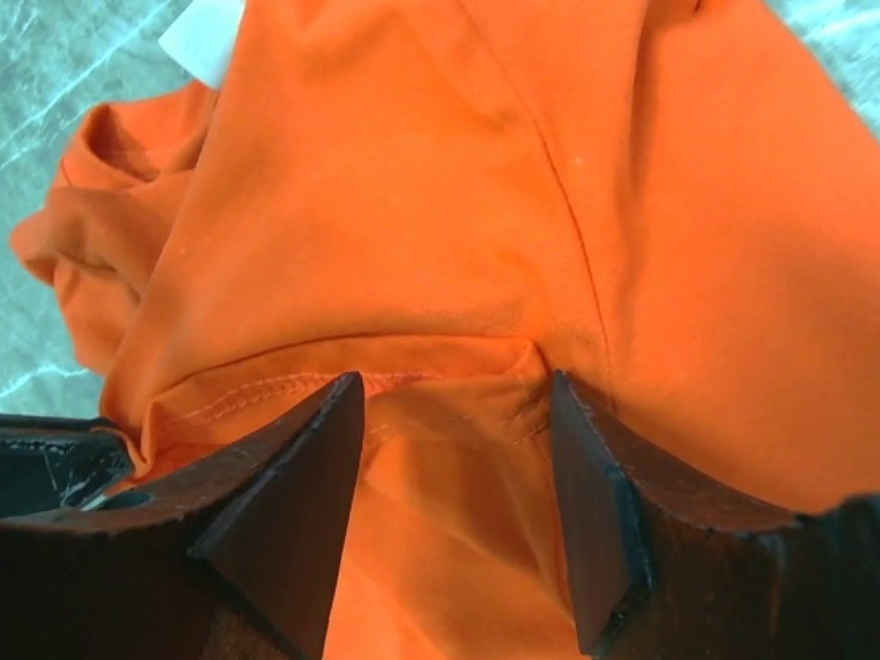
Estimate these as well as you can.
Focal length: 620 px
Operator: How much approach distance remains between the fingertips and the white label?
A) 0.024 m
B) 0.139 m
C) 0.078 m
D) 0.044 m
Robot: C
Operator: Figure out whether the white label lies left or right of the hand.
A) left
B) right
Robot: A
